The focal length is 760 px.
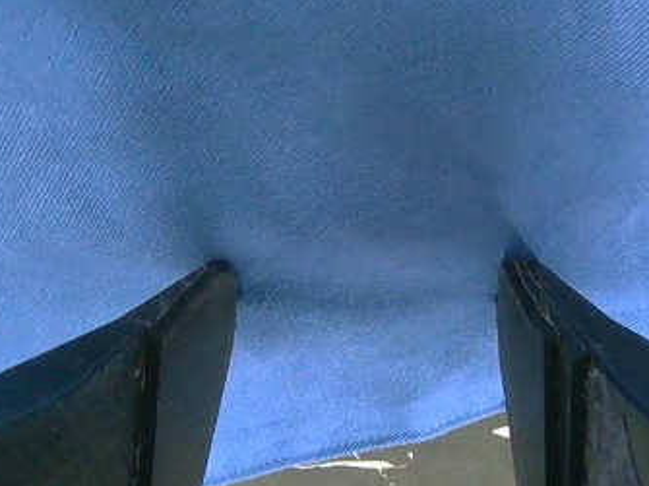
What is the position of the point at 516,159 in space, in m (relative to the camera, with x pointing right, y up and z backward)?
(0.031, 0.013, -0.120)

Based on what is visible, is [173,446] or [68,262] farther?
[68,262]

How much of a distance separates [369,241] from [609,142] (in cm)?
4.5

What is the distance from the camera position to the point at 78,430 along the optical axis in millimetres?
78

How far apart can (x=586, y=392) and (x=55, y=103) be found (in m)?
0.09

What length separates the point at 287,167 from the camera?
12.6 cm

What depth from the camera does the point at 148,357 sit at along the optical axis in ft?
0.33

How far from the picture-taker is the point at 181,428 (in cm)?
11.3

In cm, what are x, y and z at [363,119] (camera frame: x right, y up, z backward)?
(0.6, 1.9, -11.7)

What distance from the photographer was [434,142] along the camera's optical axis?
11.9 centimetres

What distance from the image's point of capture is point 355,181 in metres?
0.13

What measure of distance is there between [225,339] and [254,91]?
48 mm

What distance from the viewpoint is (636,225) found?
0.13 metres

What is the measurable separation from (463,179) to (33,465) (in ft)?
0.26

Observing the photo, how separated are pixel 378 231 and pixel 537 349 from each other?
0.127 ft

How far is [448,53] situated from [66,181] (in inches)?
2.70

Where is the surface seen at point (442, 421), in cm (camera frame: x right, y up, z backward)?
(2.7, -4.0, -17.4)

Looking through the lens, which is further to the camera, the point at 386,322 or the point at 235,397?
the point at 235,397

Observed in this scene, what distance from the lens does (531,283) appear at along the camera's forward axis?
124mm

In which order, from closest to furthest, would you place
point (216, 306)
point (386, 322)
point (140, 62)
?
point (140, 62) → point (216, 306) → point (386, 322)

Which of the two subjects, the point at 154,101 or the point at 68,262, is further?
the point at 68,262

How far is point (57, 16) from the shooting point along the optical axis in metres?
0.11

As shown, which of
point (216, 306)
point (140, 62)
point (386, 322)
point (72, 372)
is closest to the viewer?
point (72, 372)
